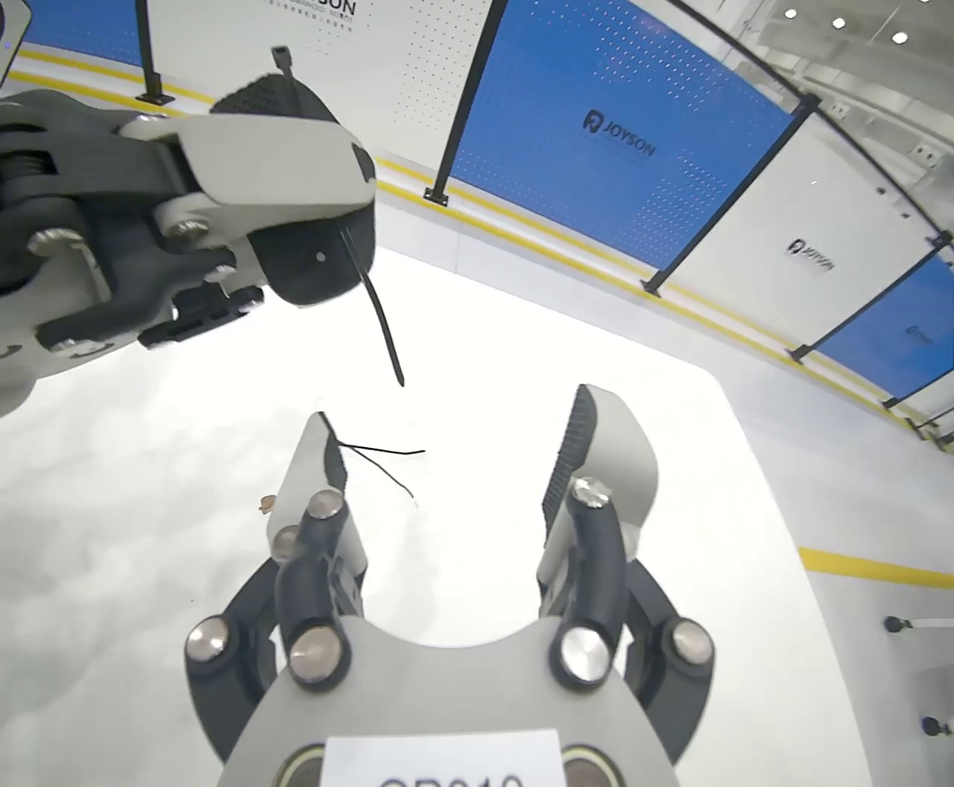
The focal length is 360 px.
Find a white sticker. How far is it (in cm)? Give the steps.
Position in the image: (528, 758)
Edge pixels: (324, 758), (561, 758)
Apparent size = 561 - 324 = 237 px
Actual size: about 3.3 cm
Distance = focal length * actual size / apparent size = 360 * 3.3 / 237 = 5.0 cm
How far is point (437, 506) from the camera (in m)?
0.29
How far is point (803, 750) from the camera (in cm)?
26.6
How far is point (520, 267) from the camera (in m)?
1.92
